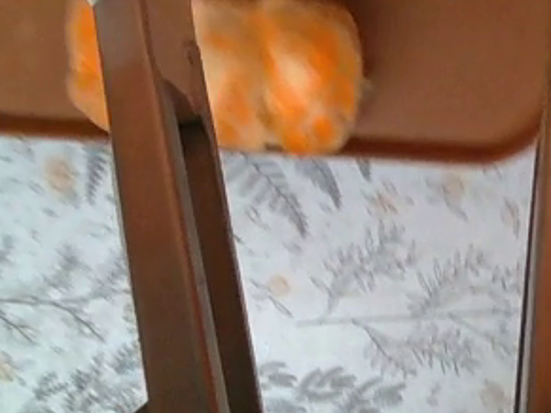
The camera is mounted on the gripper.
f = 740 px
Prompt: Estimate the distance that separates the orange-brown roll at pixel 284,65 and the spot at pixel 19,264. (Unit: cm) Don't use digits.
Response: Sixteen centimetres.

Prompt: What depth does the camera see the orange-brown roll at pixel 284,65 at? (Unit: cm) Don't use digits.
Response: Twenty-six centimetres.

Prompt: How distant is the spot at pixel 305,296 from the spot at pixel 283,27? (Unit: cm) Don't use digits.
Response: Twelve centimetres.

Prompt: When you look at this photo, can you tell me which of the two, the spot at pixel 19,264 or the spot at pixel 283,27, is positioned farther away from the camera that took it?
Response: The spot at pixel 19,264.

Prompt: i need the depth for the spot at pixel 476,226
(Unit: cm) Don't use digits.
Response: Thirty-one centimetres.

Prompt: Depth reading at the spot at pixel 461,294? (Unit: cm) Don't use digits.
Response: Thirty-two centimetres.

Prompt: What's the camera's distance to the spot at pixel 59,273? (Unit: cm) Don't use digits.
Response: Thirty-five centimetres.

